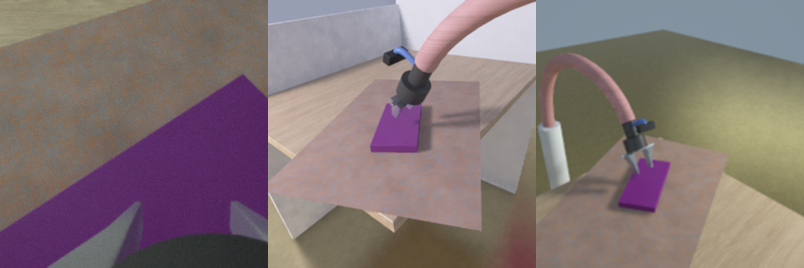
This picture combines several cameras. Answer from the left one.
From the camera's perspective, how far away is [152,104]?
8.67 inches

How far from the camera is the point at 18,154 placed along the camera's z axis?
21.4cm

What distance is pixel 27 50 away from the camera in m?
0.260

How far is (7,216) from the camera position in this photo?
0.195 metres

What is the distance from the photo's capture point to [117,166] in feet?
0.583

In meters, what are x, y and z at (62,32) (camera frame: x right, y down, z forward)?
(-0.076, -0.112, 0.266)

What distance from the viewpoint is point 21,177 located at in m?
0.206

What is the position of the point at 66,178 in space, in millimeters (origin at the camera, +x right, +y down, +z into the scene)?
(-55, 37, 201)

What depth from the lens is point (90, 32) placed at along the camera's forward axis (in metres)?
0.263

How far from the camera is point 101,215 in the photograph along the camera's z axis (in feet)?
0.543

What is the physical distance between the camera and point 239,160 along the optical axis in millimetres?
168

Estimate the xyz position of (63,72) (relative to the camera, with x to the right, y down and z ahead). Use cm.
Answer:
(-6.8, -6.2, 24.5)

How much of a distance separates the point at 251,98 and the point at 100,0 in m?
0.216

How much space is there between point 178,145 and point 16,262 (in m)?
0.134
